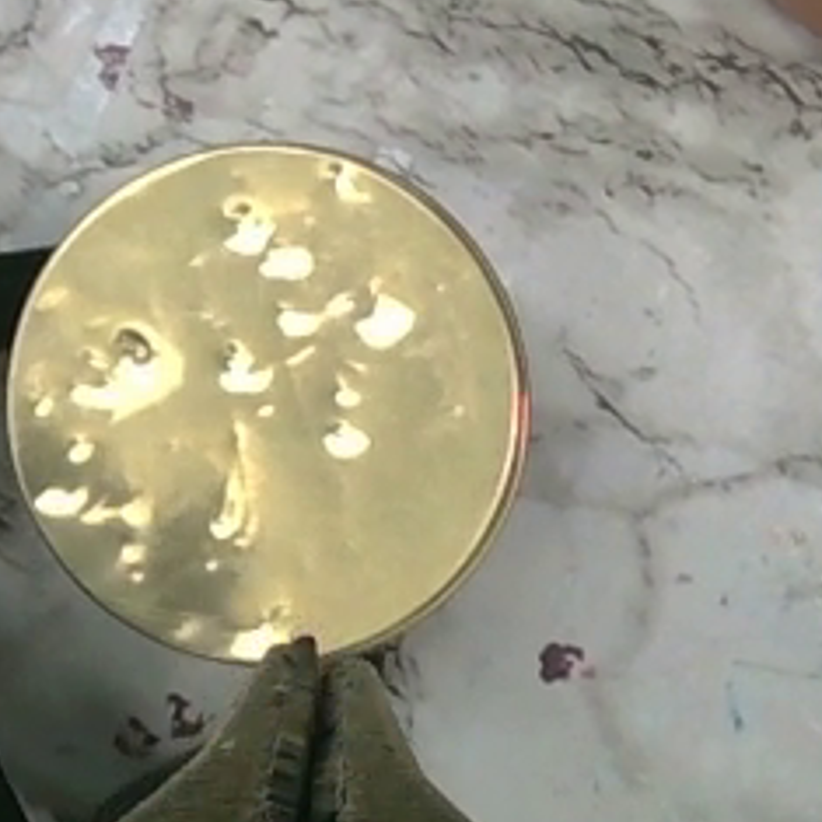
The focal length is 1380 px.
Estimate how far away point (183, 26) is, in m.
0.279
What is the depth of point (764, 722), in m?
0.278
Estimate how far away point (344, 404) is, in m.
0.212
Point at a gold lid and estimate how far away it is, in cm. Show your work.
Pixel: (267, 400)
Endpoints: (5, 404), (529, 404)
Apparent size = 529 - 5 = 524 px
Real size ≈ 8.3 cm
Distance = focal length * real size / apparent size = 1380 * 8.3 / 524 = 21.9 cm
